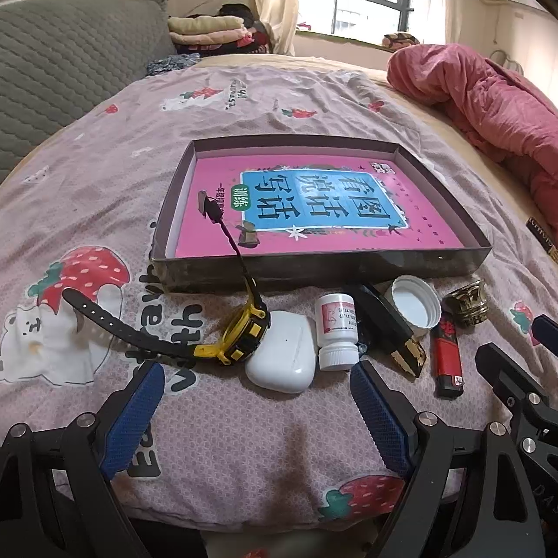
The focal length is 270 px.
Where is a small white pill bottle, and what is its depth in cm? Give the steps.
Location: (335, 309)
Edge pixels: (333, 293), (340, 370)
Size in the image = sqrt((340 - 333)^2 + (370 - 293)^2) = 77 px
Actual size ≈ 4.8 cm
Distance from the camera = focal length * actual size / size in the image = 270 * 4.8 / 77 = 16.8 cm
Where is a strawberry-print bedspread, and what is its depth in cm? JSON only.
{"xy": [231, 455], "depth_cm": 13.9}
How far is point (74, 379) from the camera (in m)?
0.156
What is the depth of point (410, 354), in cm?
15.8
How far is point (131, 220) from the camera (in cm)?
24.9
